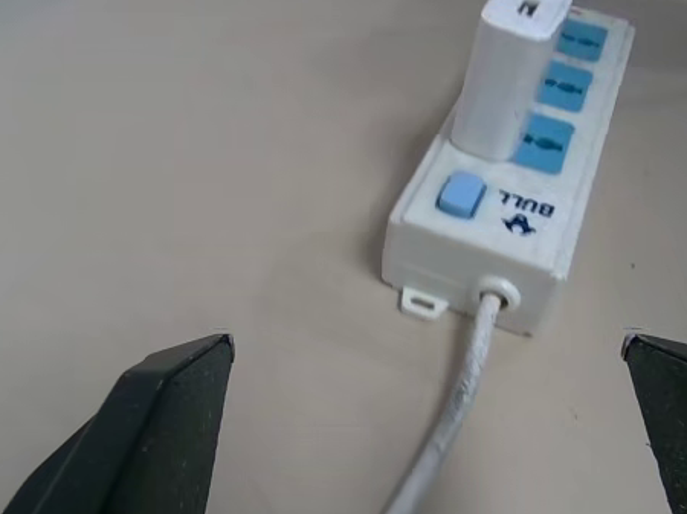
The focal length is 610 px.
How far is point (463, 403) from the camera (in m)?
0.18
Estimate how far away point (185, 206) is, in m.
0.23
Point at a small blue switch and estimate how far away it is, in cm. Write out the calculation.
Position in the image: (458, 195)
Endpoints: (443, 186), (478, 202)
Size in pixels = sqrt((478 - 443)^2 + (202 - 186)^2) = 38 px
Real size ≈ 1.1 cm
Distance from the camera = focal length * real size / size in pixels = 610 * 1.1 / 38 = 17.7 cm
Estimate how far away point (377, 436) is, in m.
0.17
